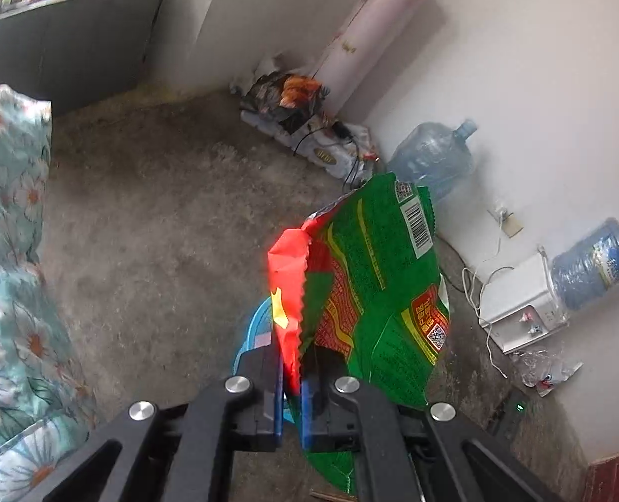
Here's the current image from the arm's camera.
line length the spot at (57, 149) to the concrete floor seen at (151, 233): 41.7 cm.
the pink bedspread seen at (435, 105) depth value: Not visible.
